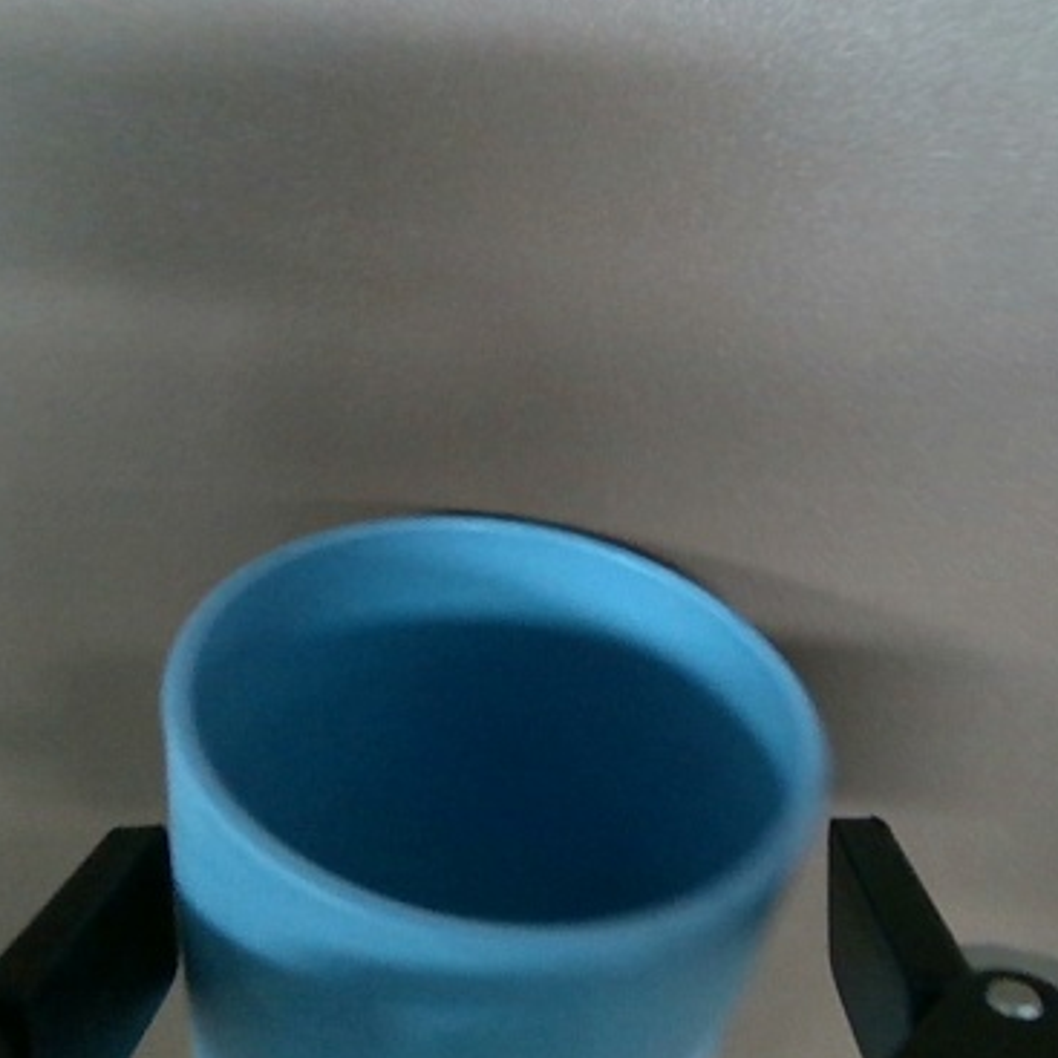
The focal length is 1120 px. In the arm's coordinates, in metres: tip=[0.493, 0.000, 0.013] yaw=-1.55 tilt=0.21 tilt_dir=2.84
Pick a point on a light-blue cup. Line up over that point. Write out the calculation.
Light-blue cup: pixel (497, 831)
Where the gripper would land: (514, 795)
Error right in the picture ≈ -0.003 m
Error up in the picture ≈ -0.007 m
Picture right, in the arm's axes = (cos(yaw), sin(yaw)) = (cos(-1.55), sin(-1.55)) = (0.021, -1.000)
Picture up, in the arm's axes = (-sin(yaw), cos(yaw)) = (1.000, 0.021)
Move = error right × picture right + error up × picture up = -0.003 × (0.021, -1.000) + (-0.007) × (1.000, 0.021) = (-0.007, 0.003) m
New position = tip + move = (0.493, 0.000) + (-0.007, 0.003) = (0.486, 0.003) m
Distance to move = √((-0.007)² + 0.003²) = 0.008 m
Lined up to begin with (within 0.02 m)? 0.008 < 0.02, so yes
